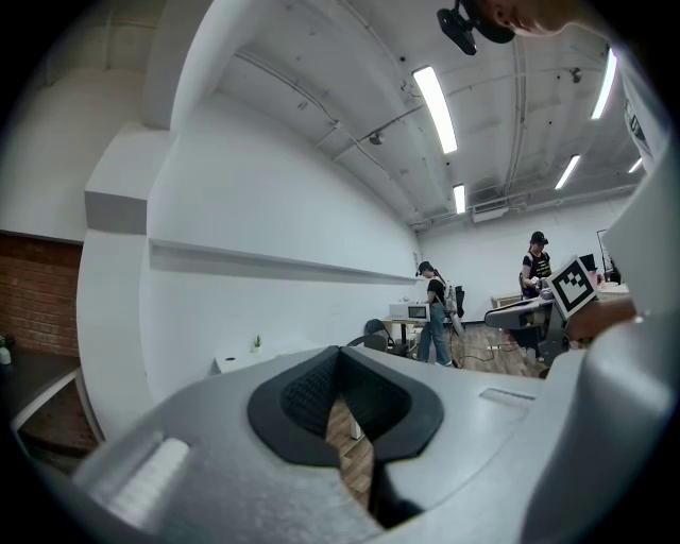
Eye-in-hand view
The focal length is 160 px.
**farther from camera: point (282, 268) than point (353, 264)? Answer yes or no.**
No.

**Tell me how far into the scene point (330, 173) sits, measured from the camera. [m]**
Measured from the camera, point (330, 173) is 1.99 m away.

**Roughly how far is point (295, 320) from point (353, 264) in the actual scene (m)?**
In the real scene, point (295, 320) and point (353, 264) are separated by 0.97 m, point to point.

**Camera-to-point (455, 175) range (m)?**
In this image, the depth of point (455, 175) is roughly 2.78 m.

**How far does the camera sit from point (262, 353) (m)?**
The camera's distance to point (262, 353) comes out to 1.05 m.

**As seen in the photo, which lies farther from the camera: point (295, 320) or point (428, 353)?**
Of point (295, 320) and point (428, 353), the one with the larger depth is point (428, 353).

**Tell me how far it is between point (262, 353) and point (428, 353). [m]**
Measured in 3D, the distance from point (262, 353) to point (428, 353) is 2.43 m.

